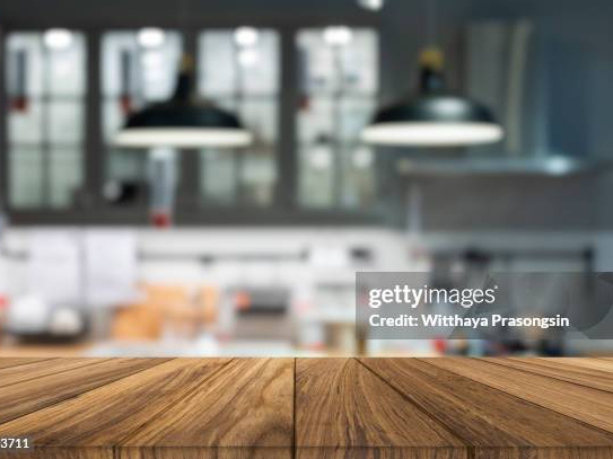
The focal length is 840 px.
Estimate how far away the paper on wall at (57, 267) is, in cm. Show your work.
Opposite edges: (54, 230), (54, 303)
Actual size ≈ 36.7 cm
Size in pixels = 303 - 230 = 73 px
Distance = focal length * actual size / size in pixels = 840 * 36.7 / 73 = 422.3 cm
